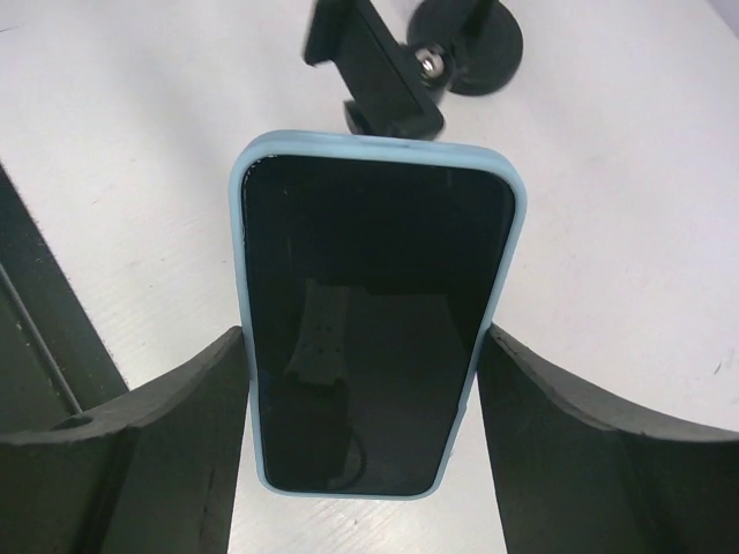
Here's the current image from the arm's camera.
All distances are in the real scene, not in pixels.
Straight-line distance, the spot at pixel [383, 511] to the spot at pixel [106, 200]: 0.308 m.
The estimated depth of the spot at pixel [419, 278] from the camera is 0.126 m.
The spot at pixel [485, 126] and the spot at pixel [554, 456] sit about 0.379 m from each other.
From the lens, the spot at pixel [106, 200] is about 0.339 m away.
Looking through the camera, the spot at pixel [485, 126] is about 0.412 m away.
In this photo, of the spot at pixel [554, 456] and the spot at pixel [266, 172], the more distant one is the spot at pixel [266, 172].
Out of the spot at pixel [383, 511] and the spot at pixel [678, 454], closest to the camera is the spot at pixel [678, 454].
